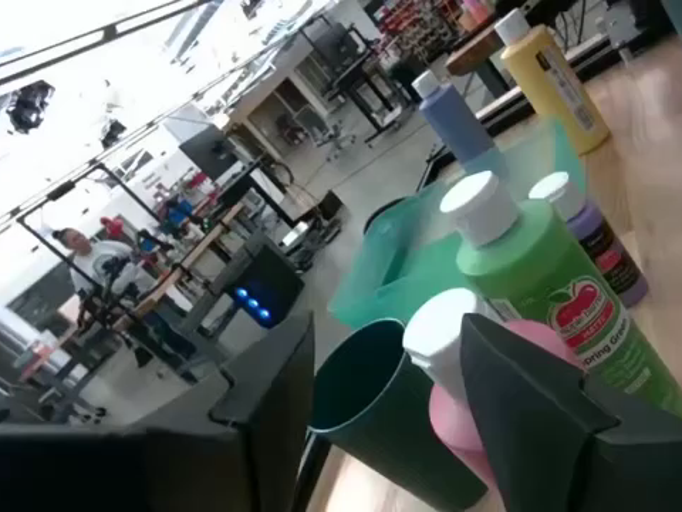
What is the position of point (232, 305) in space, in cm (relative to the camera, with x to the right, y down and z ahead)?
(-79.6, 36.1, 340.5)

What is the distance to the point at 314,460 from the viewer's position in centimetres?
41.3

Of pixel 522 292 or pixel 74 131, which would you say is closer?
pixel 522 292

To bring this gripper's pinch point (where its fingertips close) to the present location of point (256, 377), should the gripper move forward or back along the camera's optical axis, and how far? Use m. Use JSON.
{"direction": "back", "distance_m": 0.037}

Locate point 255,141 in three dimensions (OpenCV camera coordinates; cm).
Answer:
(-86.9, -116.0, 471.1)

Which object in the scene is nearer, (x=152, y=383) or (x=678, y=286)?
(x=678, y=286)

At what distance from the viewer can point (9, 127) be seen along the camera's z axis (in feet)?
11.55

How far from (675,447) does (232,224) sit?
11.589 feet

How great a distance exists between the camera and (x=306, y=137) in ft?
16.19

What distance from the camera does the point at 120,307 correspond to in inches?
114.89

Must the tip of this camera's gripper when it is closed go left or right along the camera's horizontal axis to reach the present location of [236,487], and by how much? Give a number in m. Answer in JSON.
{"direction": "left", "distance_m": 0.025}

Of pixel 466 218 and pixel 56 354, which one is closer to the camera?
pixel 466 218

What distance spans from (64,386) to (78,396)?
130mm

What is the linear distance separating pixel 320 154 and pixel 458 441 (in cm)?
498.0

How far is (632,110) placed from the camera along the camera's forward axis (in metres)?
0.48

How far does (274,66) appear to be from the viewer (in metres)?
4.77

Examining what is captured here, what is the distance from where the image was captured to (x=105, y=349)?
3.59 meters

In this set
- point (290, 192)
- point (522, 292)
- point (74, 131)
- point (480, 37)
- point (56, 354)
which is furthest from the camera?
point (290, 192)

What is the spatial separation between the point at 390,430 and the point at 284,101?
16.253ft

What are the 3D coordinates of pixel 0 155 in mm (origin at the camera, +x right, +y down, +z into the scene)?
(-2643, -778, 3625)

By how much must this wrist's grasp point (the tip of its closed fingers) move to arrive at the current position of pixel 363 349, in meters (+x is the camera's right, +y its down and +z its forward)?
(0.001, 0.041, 0.194)

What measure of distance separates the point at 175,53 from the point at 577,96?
4.67 m

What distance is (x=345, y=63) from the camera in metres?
4.66

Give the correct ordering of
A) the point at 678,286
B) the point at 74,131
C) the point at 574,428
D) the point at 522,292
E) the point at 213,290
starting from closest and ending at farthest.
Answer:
the point at 574,428 < the point at 522,292 < the point at 678,286 < the point at 213,290 < the point at 74,131

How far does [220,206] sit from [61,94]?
5.685ft

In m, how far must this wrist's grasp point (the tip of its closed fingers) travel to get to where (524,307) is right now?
0.10

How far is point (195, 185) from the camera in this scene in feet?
12.70
